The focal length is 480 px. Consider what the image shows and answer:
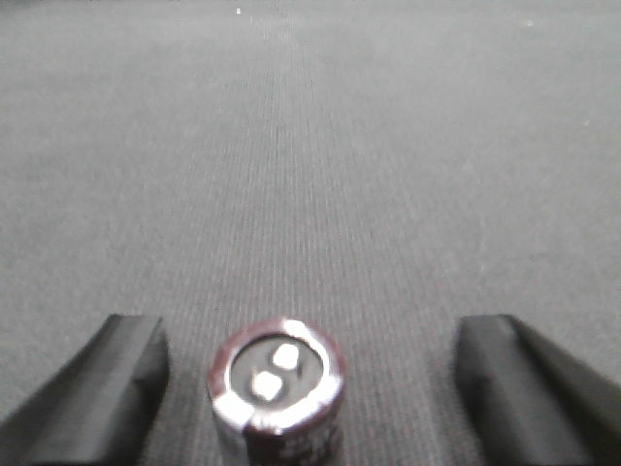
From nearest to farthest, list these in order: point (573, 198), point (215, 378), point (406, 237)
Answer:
point (215, 378), point (406, 237), point (573, 198)

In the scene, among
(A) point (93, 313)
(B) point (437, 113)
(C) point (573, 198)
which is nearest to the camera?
(A) point (93, 313)

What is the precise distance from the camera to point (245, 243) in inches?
7.47

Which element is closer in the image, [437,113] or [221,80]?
[437,113]

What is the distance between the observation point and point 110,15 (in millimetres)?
467

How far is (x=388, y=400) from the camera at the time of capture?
0.439 feet

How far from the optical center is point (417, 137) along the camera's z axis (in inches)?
10.31

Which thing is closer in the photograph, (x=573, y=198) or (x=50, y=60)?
(x=573, y=198)

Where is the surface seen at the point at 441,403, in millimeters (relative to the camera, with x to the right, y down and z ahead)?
(36, 51, 131)

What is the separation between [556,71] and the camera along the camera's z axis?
0.287 meters

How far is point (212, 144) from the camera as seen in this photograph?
257mm

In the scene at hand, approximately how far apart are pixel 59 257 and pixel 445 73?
0.255 metres

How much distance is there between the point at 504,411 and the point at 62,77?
35.3cm

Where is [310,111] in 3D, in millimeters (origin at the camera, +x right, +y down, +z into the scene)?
(1, -64, 291)

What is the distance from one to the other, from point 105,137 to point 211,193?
0.297 feet

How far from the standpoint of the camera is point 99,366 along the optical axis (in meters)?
0.086

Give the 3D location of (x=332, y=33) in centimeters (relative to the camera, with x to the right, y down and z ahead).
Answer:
(1.9, -14.7, 38.3)

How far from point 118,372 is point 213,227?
0.116 metres

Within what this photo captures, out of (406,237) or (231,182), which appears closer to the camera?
(406,237)

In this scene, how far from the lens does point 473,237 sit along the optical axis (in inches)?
7.52

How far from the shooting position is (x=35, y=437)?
0.069m

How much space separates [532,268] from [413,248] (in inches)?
1.68

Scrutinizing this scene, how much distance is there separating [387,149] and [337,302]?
0.374 feet
